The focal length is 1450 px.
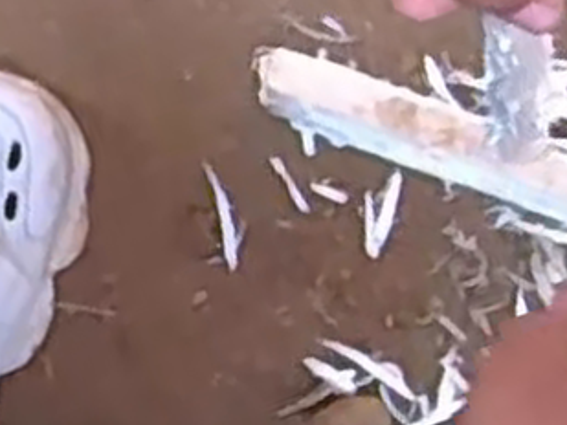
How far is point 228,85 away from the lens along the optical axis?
26.37 inches

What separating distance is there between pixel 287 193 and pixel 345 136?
0.037m

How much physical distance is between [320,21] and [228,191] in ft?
0.294

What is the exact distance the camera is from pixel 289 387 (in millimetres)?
639

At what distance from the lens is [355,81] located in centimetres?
64.9

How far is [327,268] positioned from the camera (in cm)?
64.3

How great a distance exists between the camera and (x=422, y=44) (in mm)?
658

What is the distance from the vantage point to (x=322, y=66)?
0.652 m

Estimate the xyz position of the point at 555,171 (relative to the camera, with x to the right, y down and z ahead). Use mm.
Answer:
(117, -18, 624)

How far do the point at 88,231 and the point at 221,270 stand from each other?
0.063 metres

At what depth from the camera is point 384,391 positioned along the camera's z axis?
62.9cm

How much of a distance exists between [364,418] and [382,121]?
131mm

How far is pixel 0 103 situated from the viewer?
0.625 meters

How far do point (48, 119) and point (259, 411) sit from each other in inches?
6.16

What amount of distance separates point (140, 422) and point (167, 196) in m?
0.102

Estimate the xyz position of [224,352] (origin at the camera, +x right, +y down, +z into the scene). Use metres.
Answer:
(-0.026, 0.062, 0.645)

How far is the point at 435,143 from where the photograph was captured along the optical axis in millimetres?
639

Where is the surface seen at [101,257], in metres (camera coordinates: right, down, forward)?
(-0.082, 0.020, 0.663)
